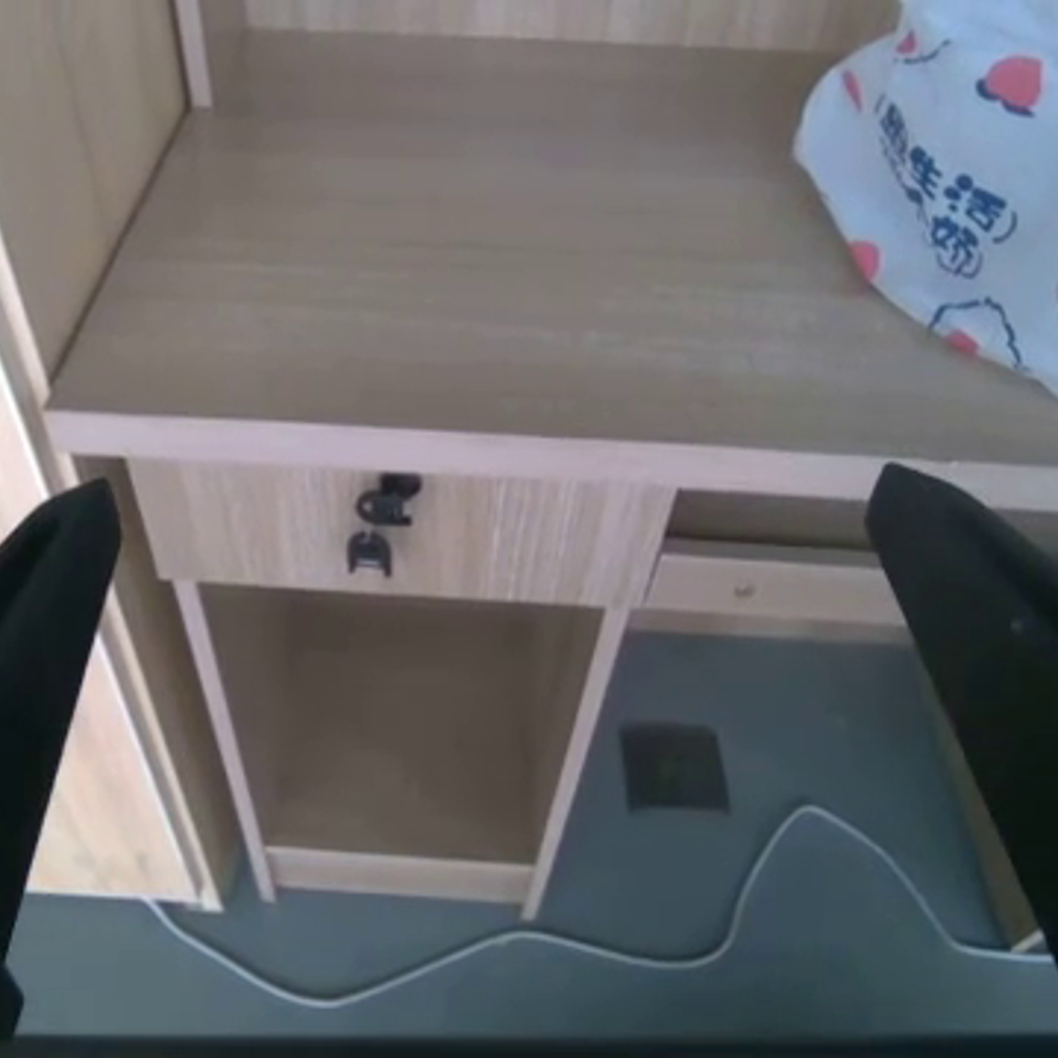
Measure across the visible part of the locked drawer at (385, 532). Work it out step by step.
Actual span ≈ 28.1 cm
Opposite edges: (145, 520), (656, 547)
Apparent span = √((656 - 145)² + (547 - 520)²) = 512 px
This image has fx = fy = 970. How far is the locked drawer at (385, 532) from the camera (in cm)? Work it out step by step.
Distance = focal length × actual span / apparent span = 970 × 28.1 / 512 = 53.2 cm
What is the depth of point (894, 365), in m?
0.489
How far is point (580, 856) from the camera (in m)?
1.040
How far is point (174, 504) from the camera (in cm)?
52.4
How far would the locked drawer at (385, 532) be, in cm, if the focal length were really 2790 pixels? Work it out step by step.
Distance = focal length × actual span / apparent span = 2790 × 28.1 / 512 = 153.1 cm
